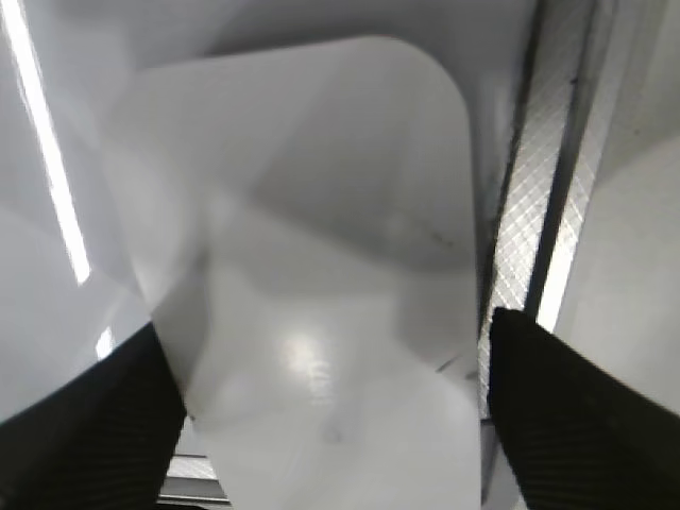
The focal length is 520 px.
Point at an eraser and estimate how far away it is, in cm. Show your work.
Pixel: (320, 267)
Edges: (140, 283), (473, 271)
Apparent size = sqrt((473 - 140)^2 + (283 - 271)^2) = 333 px
Actual size ≈ 6.5 cm
Depth = focal length * actual size / apparent size = 520 * 6.5 / 333 = 10.2 cm
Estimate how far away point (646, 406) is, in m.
0.08
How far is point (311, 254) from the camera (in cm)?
9.9
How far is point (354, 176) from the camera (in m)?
0.09
